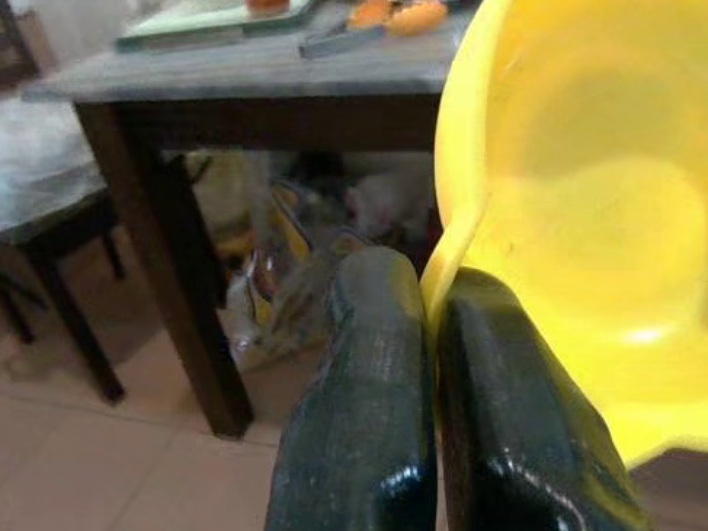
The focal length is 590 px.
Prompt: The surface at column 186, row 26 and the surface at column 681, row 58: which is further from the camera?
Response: the surface at column 186, row 26

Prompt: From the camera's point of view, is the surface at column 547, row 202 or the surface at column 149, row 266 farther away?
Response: the surface at column 149, row 266

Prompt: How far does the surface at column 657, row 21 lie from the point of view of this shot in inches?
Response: 5.3 inches

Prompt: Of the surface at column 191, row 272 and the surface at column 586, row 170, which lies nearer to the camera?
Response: the surface at column 586, row 170

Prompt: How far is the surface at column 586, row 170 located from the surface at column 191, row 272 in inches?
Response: 33.3 inches

